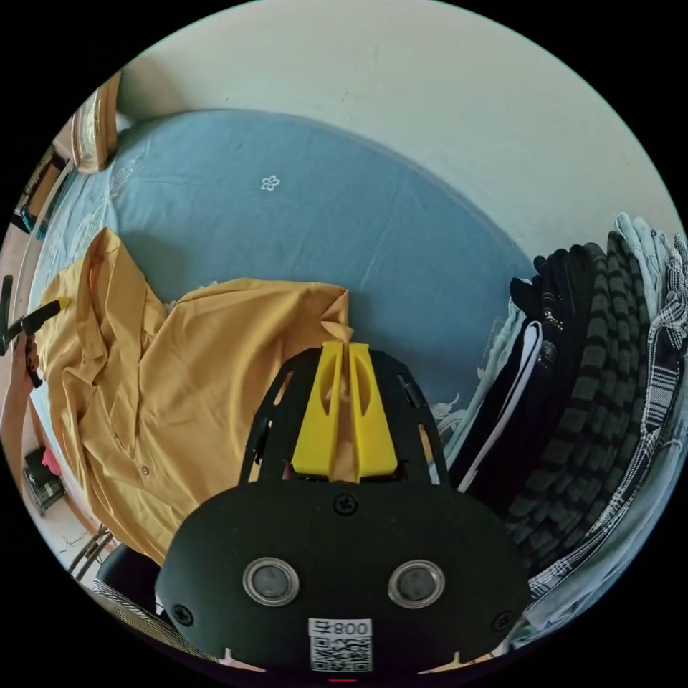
The point at (351, 190) has a depth from the camera of 22 cm.
Looking at the point at (418, 328) and the point at (261, 342), the one further back is the point at (418, 328).
In this image, the depth of the point at (220, 466) is roughly 21 cm.
